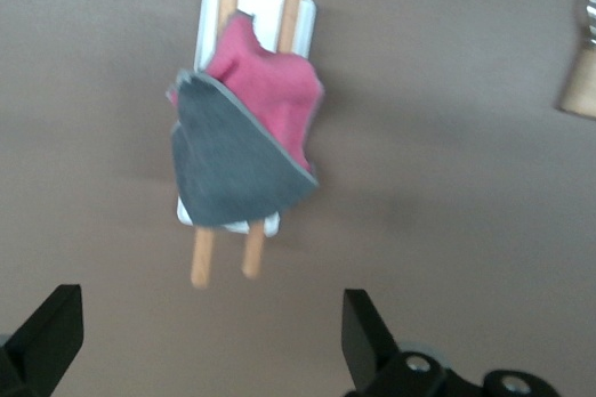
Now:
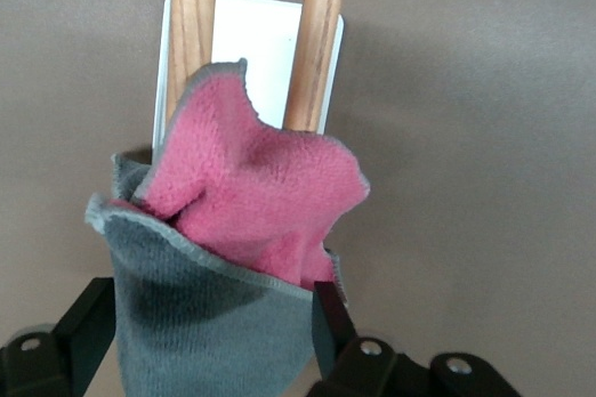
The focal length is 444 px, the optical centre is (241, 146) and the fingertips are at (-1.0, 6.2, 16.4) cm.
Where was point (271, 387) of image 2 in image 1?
[267, 206]
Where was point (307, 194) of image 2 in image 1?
[287, 76]
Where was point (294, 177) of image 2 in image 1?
[280, 66]
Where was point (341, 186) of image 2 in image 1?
[305, 79]
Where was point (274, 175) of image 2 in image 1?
[270, 62]
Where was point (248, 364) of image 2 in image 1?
[252, 177]
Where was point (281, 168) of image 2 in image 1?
[274, 61]
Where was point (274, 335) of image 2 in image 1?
[268, 167]
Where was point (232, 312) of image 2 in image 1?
[247, 138]
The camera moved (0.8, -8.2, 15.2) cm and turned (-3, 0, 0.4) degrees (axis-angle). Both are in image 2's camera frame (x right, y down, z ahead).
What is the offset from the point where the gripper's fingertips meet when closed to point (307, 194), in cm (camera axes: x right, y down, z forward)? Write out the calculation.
Match in image 1: (287, 76)
Lens distortion: small
With the camera's turn undone = (287, 76) rotated by (3, 0, -0.4) degrees = (287, 52)
Shift in y = 52 − 194 = -142 px
Pixels from centre = 52 − 146 = -94 px
Depth = (focal length × move down − pixels from centre × move ahead) ÷ shift = (444 × (-8.2) − (-94) × 15.2) ÷ (-142) = (-3640.8 − (-1428.8)) ÷ (-142) = -2212 ÷ (-142) = 15.6 cm
Right of the camera = (x − centre x) × depth ÷ focal length = (307 − 241) × 15.6 ÷ 444 = 2.3 cm
Down from the camera = (y − centre y) × depth ÷ focal length = (194 − 146) × 15.6 ÷ 444 = 1.7 cm
From the fingertips = (right, down, depth) − fingertips = (2.3, 1.7, 15.6) − (-1.0, 6.2, 16.4) = (3.3, -4.5, -0.8) cm
Is that point where the fingertips would close? no
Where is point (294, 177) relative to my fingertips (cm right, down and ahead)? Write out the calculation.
Match in image 1: (280, 66)
Lens distortion: small
With the camera's turn undone = (280, 66) rotated by (3, 0, -0.4) degrees = (280, 41)
Shift in y = 41 − 177 = -136 px
Pixels from centre = 41 − 146 = -105 px
Depth = (focal length × move down − pixels from centre × move ahead) ÷ shift = (444 × (-8.2) − (-105) × 15.2) ÷ (-136) = (-3640.8 − (-1596)) ÷ (-136) = -2044.8 ÷ (-136) = 15.0 cm
Right of the camera = (x − centre x) × depth ÷ focal length = (294 − 241) × 15.0 ÷ 444 = 1.8 cm
Down from the camera = (y − centre y) × depth ÷ focal length = (177 − 146) × 15.0 ÷ 444 = 1.0 cm
From the fingertips = (right, down, depth) − fingertips = (1.8, 1.0, 15.0) − (-1.0, 6.2, 16.4) = (2.8, -5.2, -1.4) cm
Is that point where the fingertips would close? no
